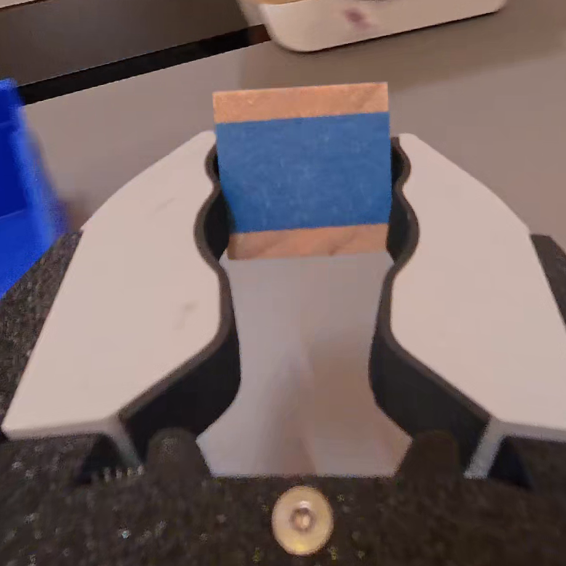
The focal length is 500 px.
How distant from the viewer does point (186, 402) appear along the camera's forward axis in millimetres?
74

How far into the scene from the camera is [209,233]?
0.328 feet

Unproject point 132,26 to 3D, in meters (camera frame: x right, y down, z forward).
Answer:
(-0.129, -0.224, 0.397)

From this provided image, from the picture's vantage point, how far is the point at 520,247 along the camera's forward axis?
87 mm

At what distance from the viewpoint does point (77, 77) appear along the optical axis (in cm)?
38.4

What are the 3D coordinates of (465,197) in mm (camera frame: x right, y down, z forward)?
(37, -18, 97)

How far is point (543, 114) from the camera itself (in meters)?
0.371

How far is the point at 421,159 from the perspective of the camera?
0.107 metres

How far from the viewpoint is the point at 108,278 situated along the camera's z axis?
0.278 ft

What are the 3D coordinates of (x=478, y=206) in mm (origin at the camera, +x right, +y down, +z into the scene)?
(39, -16, 95)

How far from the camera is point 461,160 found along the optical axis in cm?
35.8

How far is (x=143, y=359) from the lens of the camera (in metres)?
0.074
